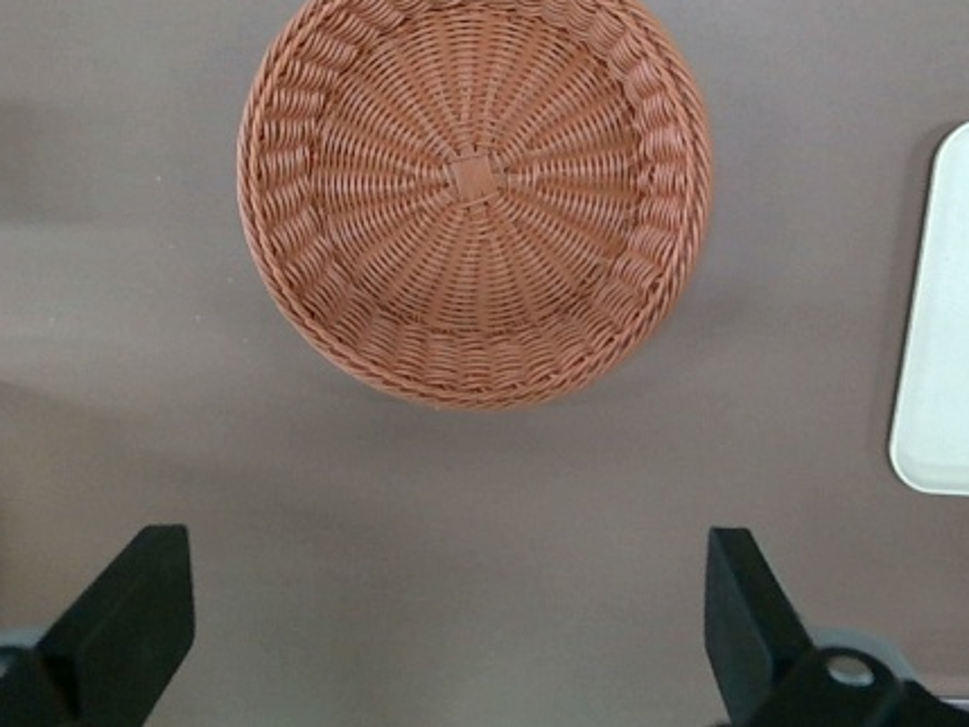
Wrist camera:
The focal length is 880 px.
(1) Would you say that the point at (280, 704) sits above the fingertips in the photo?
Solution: no
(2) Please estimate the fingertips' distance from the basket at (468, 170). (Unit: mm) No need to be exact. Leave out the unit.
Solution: 435
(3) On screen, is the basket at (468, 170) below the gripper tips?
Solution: no
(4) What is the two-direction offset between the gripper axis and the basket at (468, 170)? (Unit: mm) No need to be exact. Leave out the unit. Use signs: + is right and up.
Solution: -20, 41
